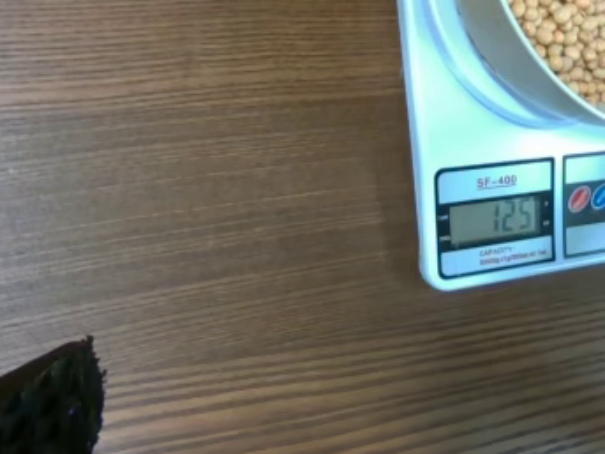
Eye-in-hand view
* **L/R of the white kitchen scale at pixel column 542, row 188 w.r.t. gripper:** right
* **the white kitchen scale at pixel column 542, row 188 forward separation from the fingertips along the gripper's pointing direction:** 191 mm
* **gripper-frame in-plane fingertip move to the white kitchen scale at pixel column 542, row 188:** right: 83 mm and down: 63 mm
